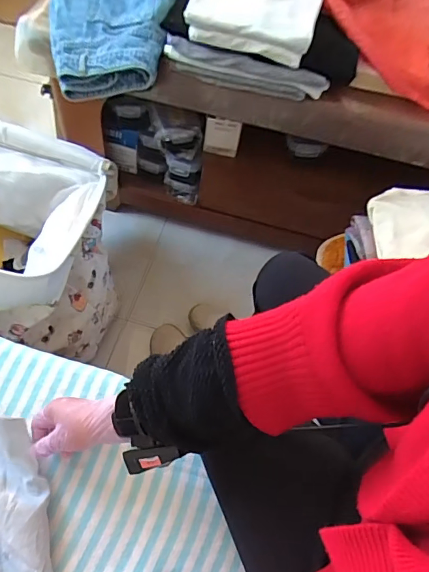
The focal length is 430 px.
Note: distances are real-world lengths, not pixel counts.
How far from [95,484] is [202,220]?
35.50 inches

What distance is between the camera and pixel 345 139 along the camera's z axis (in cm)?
98.9

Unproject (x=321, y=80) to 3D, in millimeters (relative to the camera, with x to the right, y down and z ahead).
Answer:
(187, -352, 940)

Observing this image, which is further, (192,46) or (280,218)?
(280,218)

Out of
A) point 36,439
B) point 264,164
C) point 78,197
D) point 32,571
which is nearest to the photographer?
point 32,571

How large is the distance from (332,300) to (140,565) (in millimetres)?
399

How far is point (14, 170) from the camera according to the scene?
912 millimetres

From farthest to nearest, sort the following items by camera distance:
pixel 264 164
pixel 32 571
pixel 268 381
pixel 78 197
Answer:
pixel 264 164
pixel 78 197
pixel 32 571
pixel 268 381

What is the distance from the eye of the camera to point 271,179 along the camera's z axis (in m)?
1.158

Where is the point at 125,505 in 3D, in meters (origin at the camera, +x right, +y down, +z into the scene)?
(-0.118, 0.290, 0.510)

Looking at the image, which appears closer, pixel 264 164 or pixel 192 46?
pixel 192 46

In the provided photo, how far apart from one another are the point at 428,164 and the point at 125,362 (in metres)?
0.812

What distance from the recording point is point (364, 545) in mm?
270

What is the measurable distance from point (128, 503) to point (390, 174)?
33.04 inches

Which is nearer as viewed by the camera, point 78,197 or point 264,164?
point 78,197

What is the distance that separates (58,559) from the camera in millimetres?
458

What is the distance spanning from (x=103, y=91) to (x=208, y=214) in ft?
1.397

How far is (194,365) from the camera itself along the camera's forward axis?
39.5cm

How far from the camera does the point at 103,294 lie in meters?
0.994

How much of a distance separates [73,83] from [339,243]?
0.644 m

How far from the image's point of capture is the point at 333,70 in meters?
0.945

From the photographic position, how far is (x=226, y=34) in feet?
2.949

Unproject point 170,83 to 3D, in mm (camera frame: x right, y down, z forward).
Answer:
(-98, -379, 988)
